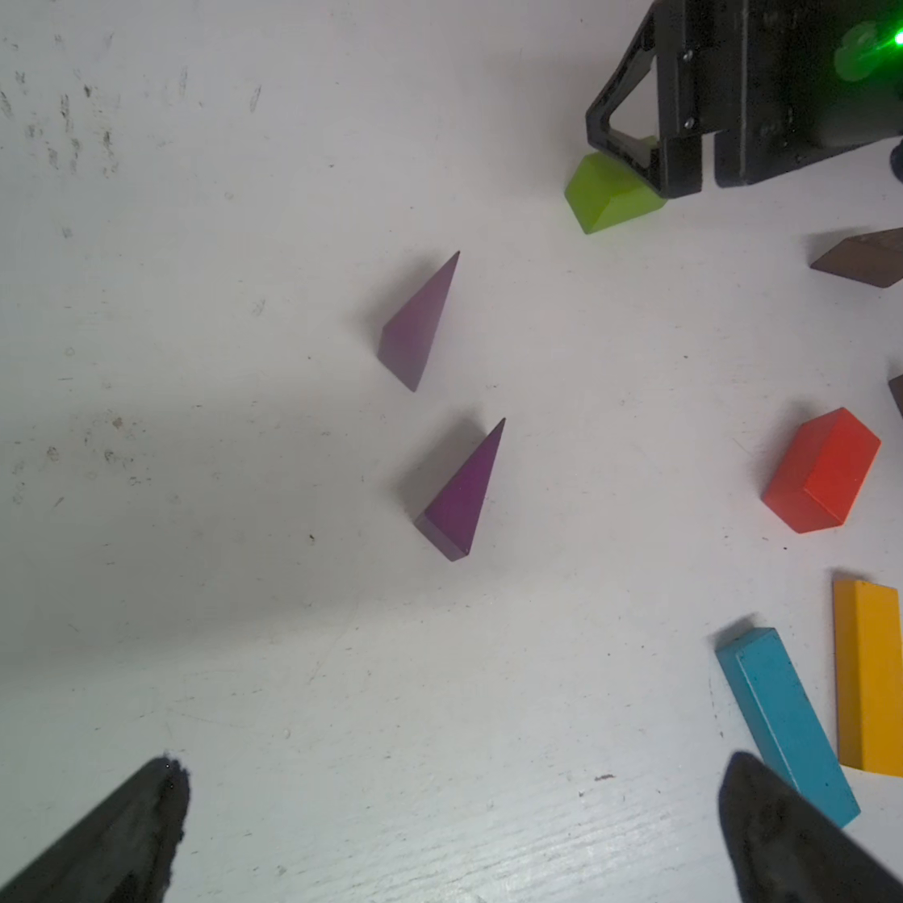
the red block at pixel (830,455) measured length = 6.6 centimetres
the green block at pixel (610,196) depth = 30.1 centimetres
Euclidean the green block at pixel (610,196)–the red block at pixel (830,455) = 17.8 centimetres
